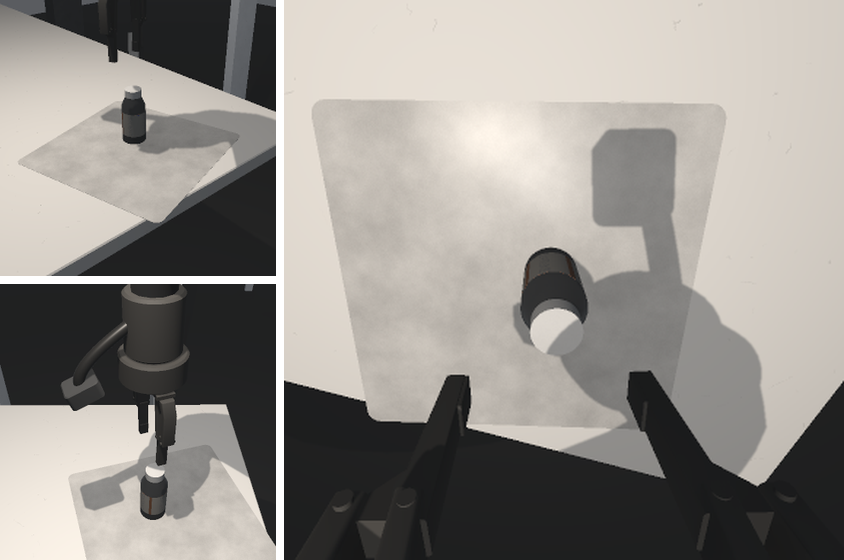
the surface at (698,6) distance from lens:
23.1 cm
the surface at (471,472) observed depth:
157.0 cm
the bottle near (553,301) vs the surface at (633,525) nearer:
the bottle near (553,301)
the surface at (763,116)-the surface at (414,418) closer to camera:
the surface at (763,116)
